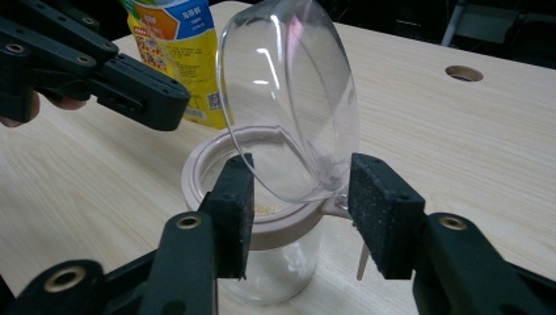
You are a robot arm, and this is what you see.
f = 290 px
(1) What's the depth to the spot at column 400, row 235?
a: 20 mm b: 39 mm c: 146 mm d: 75 mm
Solution: d
(2) Please give distance of the spot at column 407, row 20 from the spot at column 131, row 97.
a: 5680 mm b: 9162 mm c: 2183 mm d: 3521 mm
Solution: c
(3) From the camera, how far is the spot at column 57, row 79?
a: 123 mm b: 72 mm c: 211 mm d: 362 mm
Solution: a
